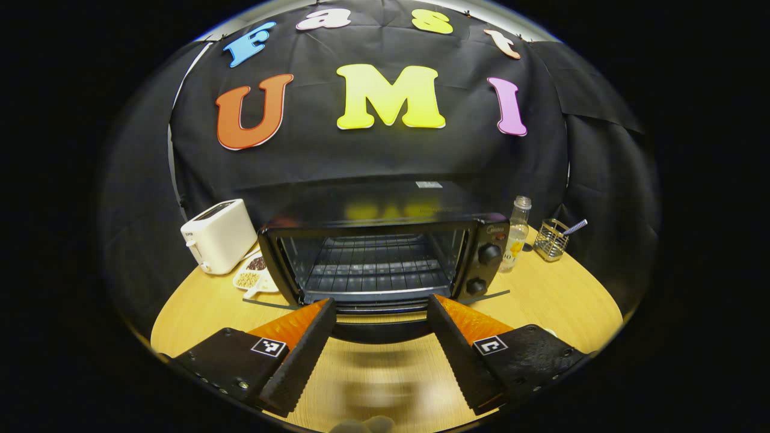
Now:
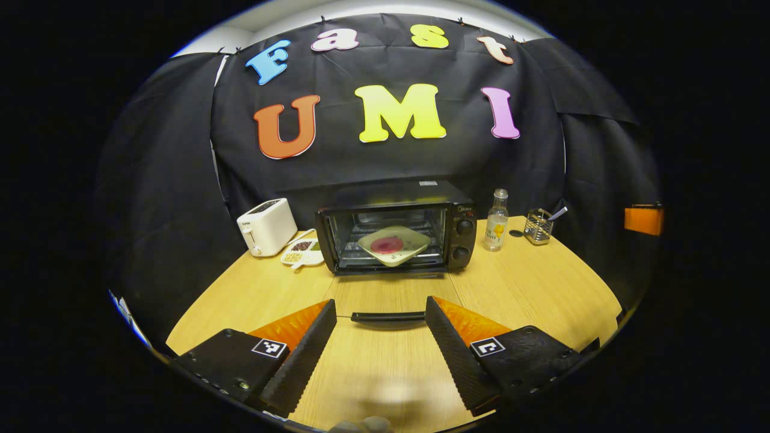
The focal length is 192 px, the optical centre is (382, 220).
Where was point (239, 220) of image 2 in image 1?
[183, 229]
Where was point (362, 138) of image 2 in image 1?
[340, 124]
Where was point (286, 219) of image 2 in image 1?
[241, 226]
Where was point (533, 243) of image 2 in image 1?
[545, 259]
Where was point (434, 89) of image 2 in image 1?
[433, 73]
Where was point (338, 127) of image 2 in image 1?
[311, 111]
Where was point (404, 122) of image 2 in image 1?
[395, 107]
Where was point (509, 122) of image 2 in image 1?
[517, 118]
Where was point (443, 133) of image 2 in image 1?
[441, 123]
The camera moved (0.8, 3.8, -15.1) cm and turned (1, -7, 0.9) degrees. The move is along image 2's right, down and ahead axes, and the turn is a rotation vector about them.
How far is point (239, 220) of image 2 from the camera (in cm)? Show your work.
In image 1: (183, 229)
Lens distortion: too large to triangulate
Estimated depth ~ 46.6 cm
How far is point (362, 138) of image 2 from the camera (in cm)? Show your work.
In image 1: (340, 124)
Lens distortion: too large to triangulate
Estimated depth ~ 67.1 cm
